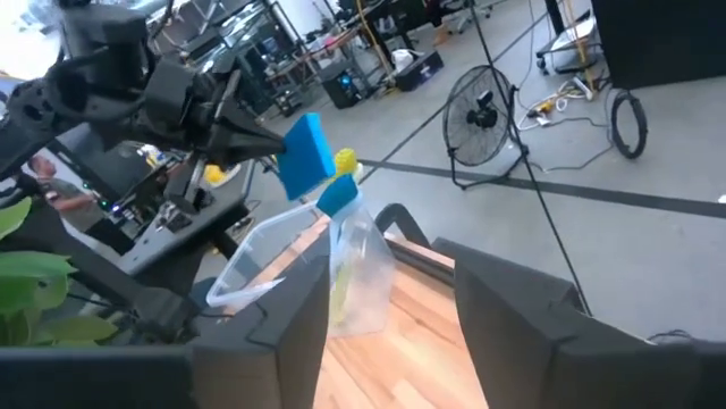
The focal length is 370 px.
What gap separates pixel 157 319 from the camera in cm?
59.0

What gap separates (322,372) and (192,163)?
338 mm

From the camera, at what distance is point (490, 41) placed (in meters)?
3.922

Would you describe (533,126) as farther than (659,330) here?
Yes

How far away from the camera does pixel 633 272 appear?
4.139ft

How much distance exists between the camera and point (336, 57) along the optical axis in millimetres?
5209

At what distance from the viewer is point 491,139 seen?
2.087 meters

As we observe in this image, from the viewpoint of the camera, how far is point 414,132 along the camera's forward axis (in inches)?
128.03

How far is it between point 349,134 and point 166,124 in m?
3.945

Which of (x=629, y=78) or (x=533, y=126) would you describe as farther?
(x=533, y=126)

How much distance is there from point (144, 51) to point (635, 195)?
175.9 cm

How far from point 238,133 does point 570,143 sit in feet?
6.686

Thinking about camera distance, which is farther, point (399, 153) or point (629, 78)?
point (399, 153)

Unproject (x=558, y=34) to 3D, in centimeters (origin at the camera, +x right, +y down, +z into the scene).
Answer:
(152.7, -131.9, 279.2)

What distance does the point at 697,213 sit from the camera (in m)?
1.299

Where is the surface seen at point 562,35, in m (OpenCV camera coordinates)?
(1.496, -1.262, 2.688)

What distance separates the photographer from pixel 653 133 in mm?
1695

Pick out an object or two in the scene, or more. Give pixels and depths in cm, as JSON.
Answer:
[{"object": "floor fan", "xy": [482, 114], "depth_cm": 198.2}]
